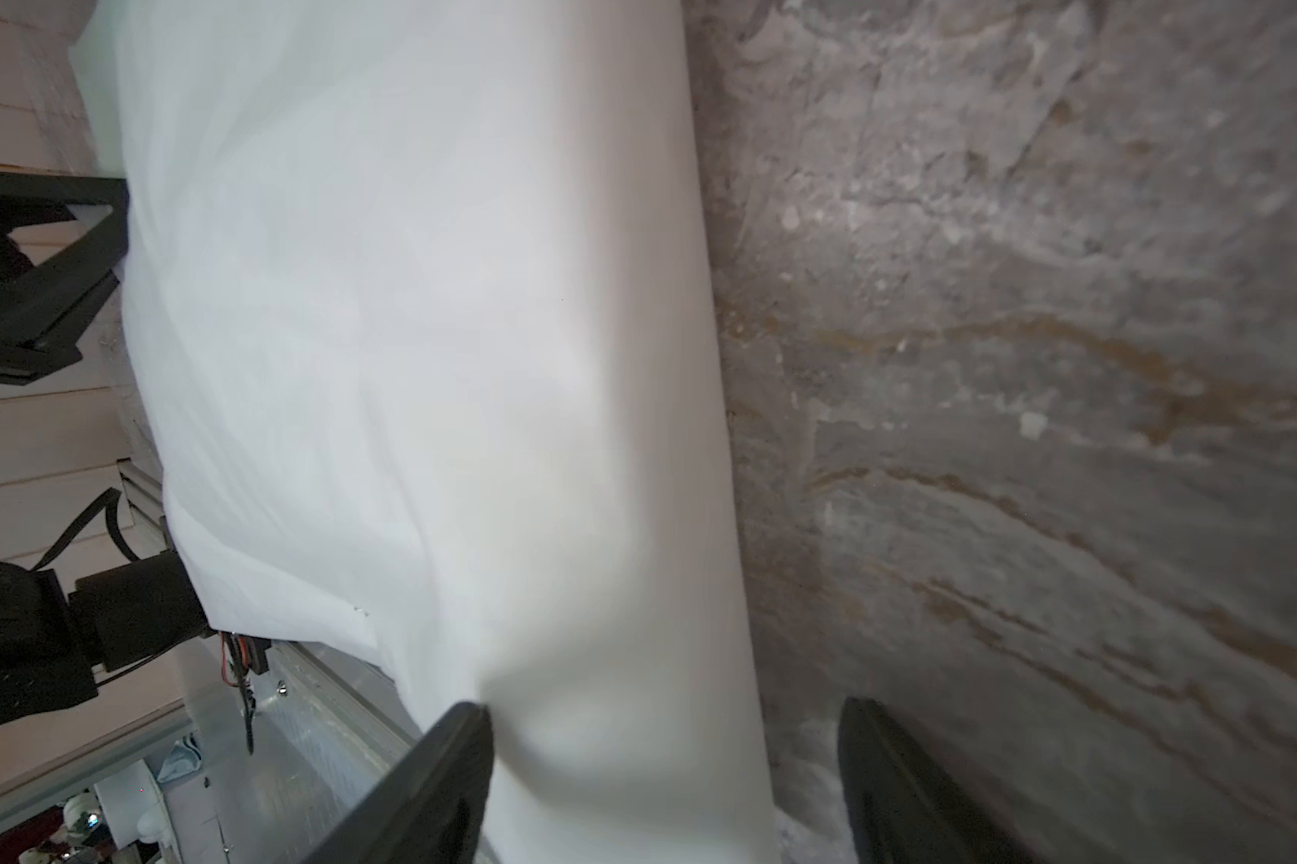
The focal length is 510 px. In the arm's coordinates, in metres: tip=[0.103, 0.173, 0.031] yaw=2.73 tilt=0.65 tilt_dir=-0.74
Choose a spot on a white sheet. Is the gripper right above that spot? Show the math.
White sheet: pixel (418, 300)
Going straight down, the gripper lands at: (740, 662)
Error right in the picture ≈ -0.030 m
Error up in the picture ≈ 0.072 m
Picture right, in the arm's axes = (cos(yaw), sin(yaw)) = (cos(2.73), sin(2.73)) = (-0.916, 0.400)
Picture up, in the arm's axes = (-sin(yaw), cos(yaw)) = (-0.400, -0.916)
Move = error right × picture right + error up × picture up = -0.030 × (-0.916, 0.400) + 0.072 × (-0.400, -0.916) = (-0.001, -0.078) m
New position = tip + move = (0.103, 0.173) + (-0.001, -0.078) = (0.102, 0.095) m
Distance to move = √((-0.001)² + (-0.078)²) = 0.078 m
Lined up (within 0.02 m)? 0.078 ≥ 0.02, so no
